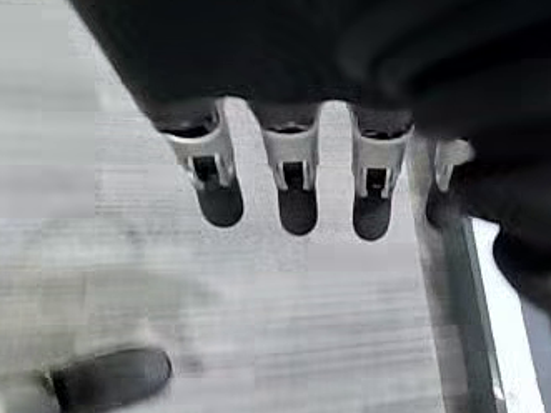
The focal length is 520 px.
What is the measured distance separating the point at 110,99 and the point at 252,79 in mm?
626

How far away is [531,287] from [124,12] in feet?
0.23

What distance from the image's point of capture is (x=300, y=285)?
64.9cm

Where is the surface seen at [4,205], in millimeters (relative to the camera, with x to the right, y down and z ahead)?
(-284, 4, 628)

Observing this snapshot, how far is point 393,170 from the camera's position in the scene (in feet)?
0.51

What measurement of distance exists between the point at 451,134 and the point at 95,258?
59.9 cm

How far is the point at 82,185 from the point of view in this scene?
2.121ft

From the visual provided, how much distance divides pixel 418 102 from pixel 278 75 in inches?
1.13

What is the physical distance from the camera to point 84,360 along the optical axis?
0.59m

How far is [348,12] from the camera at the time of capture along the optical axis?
0.215 feet

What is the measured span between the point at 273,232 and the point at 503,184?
0.60 metres

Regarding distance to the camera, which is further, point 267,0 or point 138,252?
point 138,252

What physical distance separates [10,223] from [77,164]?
0.09m

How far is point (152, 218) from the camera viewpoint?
2.121ft

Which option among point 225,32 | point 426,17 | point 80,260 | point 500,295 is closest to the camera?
point 426,17

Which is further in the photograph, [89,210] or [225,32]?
[89,210]

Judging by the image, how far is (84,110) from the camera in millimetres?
674

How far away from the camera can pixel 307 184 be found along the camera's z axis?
0.628 ft

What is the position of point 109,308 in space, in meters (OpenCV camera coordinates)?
(-0.180, 0.115, 0.608)

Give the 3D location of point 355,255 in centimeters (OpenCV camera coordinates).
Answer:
(10.4, 6.4, 67.5)

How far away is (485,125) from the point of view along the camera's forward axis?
0.06 m

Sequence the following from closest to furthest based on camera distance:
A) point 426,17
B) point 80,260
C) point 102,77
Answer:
point 426,17, point 80,260, point 102,77

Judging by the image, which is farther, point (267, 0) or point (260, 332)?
point (260, 332)
